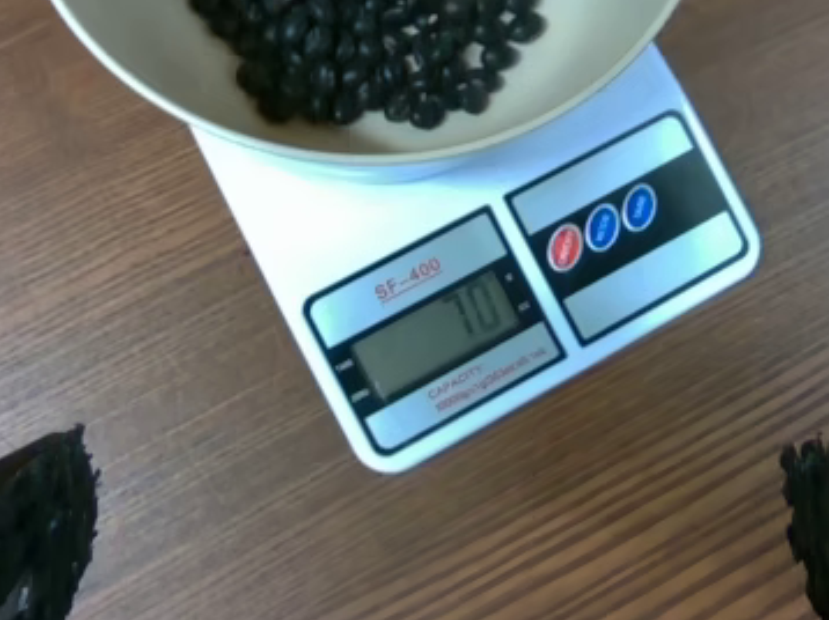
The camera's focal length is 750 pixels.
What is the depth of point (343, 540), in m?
0.244
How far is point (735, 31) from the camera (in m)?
0.287
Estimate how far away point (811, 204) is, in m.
0.276
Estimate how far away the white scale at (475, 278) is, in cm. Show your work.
True size ~ 15.1 cm
Opposite edges: (283, 310), (691, 106)
Size in the image = sqrt((691 - 283)**2 + (310 - 106)**2) = 456 px
Depth = focal length * true size / size in the image = 750 * 15.1 / 456 = 24.8 cm
